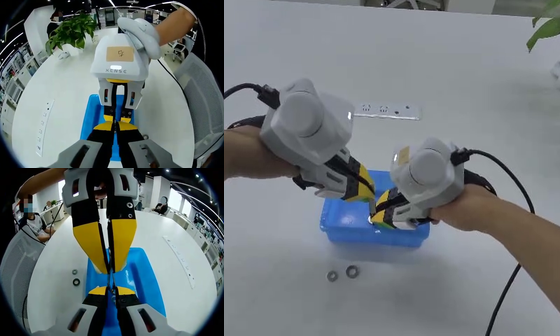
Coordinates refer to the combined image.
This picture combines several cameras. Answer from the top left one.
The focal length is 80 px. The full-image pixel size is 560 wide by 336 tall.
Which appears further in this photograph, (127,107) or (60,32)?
(60,32)

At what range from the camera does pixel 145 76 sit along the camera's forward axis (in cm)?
8.0

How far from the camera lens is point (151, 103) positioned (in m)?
0.233

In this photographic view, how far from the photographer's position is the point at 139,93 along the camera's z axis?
0.136 meters

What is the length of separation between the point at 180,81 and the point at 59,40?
750 millimetres

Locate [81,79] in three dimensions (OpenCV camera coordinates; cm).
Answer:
(-14.2, -2.0, 34.7)

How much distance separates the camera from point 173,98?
231mm

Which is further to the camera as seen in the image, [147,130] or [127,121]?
[147,130]

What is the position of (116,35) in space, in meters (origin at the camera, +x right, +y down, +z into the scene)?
(0.004, -0.051, 0.073)

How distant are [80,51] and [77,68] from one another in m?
0.223

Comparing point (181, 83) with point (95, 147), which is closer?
point (95, 147)

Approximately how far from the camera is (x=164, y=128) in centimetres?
17.0

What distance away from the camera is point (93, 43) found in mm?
649

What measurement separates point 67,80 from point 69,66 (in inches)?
5.28

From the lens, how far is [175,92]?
24.3 cm

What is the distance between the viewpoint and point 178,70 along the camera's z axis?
0.934ft

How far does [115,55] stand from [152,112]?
0.221m
